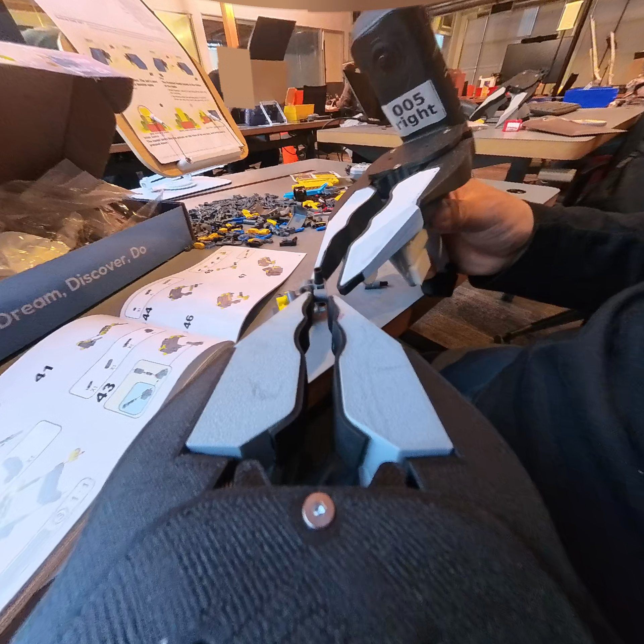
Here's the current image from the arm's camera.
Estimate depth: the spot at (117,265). around 29.1 cm
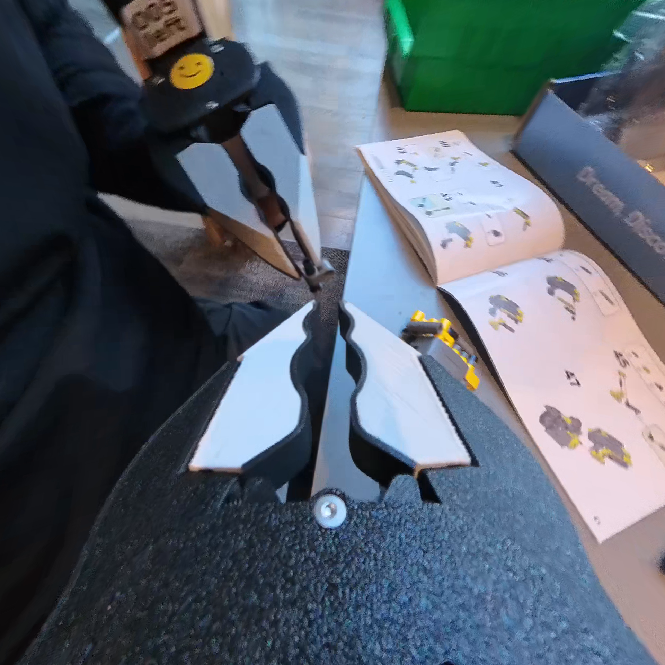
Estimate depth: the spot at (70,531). around 14.1 cm
